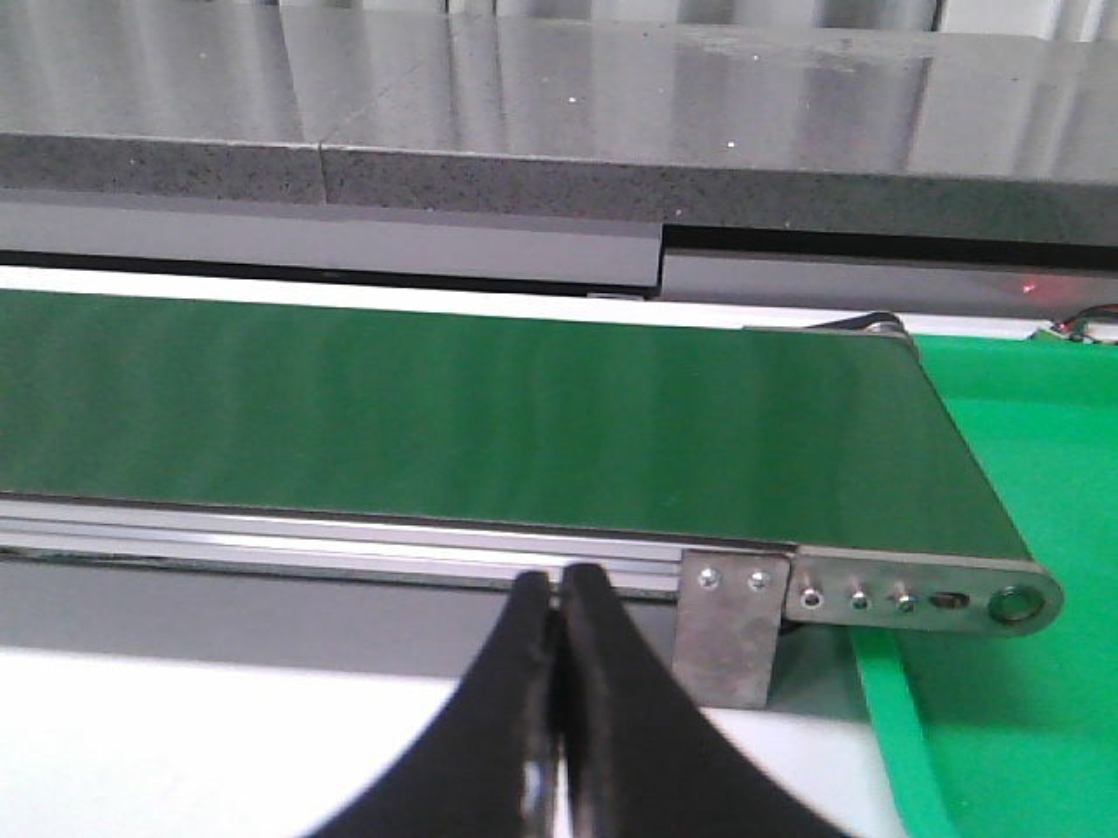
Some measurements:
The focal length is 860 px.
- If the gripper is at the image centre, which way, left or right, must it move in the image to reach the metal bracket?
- right
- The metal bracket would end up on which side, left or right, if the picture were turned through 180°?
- left
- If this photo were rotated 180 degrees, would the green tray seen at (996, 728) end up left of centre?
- yes
